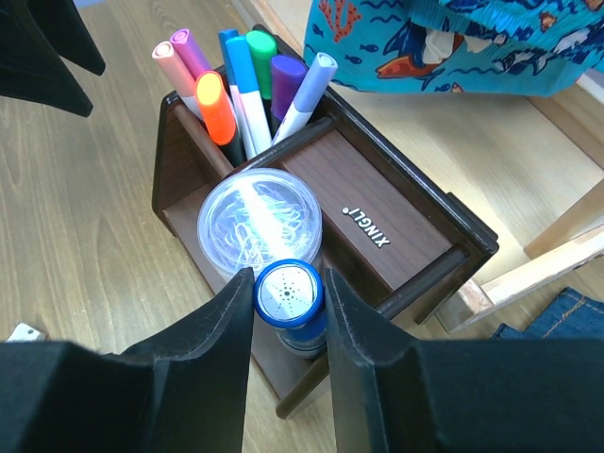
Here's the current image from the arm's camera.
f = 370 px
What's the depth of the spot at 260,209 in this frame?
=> 18.4 centimeters.
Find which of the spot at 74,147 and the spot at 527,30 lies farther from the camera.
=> The spot at 74,147.
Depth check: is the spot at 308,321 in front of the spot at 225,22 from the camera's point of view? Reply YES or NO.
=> YES.
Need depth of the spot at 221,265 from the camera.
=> 17.2 centimeters.
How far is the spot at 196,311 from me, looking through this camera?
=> 10.0 centimeters.
